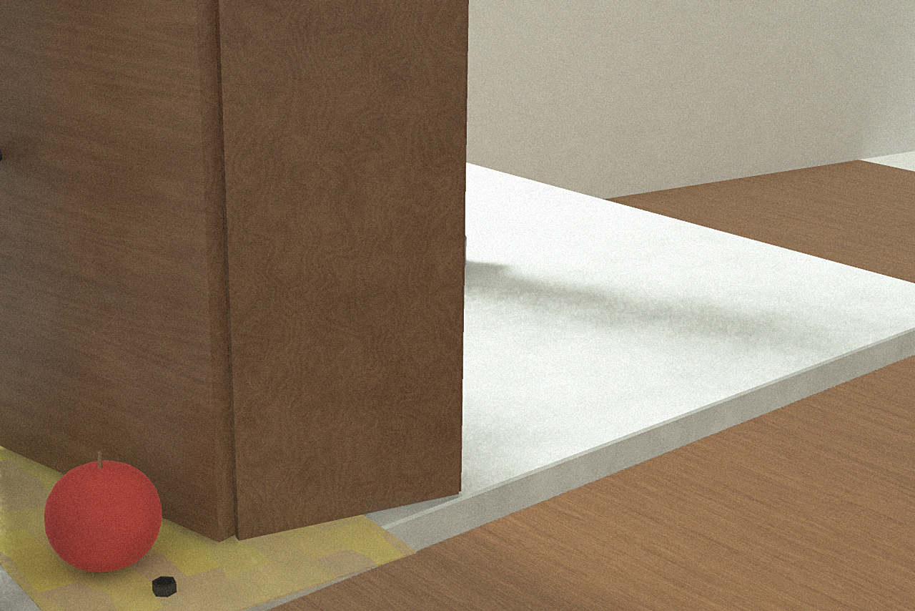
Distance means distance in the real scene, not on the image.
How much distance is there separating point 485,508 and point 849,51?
4.967 m

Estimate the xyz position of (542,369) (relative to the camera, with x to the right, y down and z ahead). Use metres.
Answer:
(0.071, 0.054, 1.253)

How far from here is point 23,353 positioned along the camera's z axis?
3.386 ft

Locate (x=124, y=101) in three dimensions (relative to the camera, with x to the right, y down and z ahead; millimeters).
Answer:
(-200, -122, 898)

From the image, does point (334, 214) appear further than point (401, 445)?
No

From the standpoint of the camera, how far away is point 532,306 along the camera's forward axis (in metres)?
1.411

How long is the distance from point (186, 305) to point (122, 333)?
71 mm

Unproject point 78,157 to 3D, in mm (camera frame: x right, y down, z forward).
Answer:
(-239, -93, 940)

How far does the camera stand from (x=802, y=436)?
3252 millimetres

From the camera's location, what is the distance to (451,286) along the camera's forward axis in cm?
97.0

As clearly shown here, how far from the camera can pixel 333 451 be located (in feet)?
3.167

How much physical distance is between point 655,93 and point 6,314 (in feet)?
14.272

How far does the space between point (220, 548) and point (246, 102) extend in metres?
0.282

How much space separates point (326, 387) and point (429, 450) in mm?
93

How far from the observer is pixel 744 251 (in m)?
1.597

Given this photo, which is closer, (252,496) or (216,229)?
(216,229)

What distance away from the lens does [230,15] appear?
85.0 centimetres

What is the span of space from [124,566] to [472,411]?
347 millimetres

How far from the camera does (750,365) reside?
1.268 m

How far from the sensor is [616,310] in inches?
55.21
